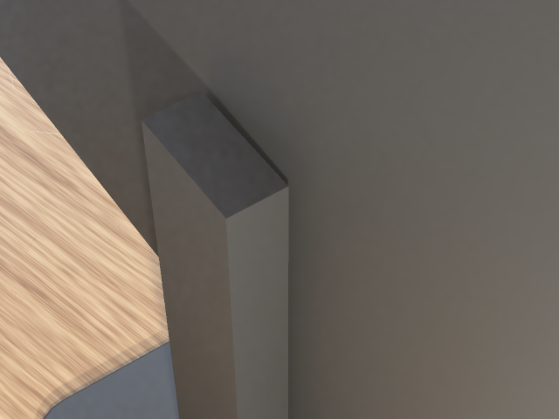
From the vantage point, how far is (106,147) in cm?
59.7

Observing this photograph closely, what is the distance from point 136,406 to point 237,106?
0.291 meters

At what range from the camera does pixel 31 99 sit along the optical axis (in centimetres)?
84.6

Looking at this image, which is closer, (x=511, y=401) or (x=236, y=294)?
(x=511, y=401)

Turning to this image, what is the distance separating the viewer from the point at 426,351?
1.292ft

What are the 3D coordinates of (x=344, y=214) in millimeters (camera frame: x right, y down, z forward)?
(21, 2, 400)

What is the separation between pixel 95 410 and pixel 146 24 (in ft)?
0.904

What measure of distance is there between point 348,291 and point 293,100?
7.1 centimetres

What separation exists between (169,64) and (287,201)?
8.1cm

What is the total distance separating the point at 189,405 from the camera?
22.50 inches

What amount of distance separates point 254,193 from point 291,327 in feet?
0.282

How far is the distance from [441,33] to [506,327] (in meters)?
0.087

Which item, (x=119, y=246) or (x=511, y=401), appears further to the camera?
(x=119, y=246)

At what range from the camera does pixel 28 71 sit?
0.657 metres

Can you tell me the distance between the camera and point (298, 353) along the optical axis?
49.7cm

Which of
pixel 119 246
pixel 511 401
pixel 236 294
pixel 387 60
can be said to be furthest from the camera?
pixel 119 246

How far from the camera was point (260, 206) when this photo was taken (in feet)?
1.387

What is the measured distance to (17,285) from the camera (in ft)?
2.450

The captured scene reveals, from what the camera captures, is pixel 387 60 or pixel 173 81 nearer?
pixel 387 60

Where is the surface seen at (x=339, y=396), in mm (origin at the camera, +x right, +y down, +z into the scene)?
(23, 71, 479)

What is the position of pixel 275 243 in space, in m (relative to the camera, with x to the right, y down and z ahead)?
(-0.001, 0.012, 0.443)

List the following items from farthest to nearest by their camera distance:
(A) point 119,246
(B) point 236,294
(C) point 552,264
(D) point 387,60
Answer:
1. (A) point 119,246
2. (B) point 236,294
3. (D) point 387,60
4. (C) point 552,264

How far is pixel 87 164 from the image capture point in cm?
64.0
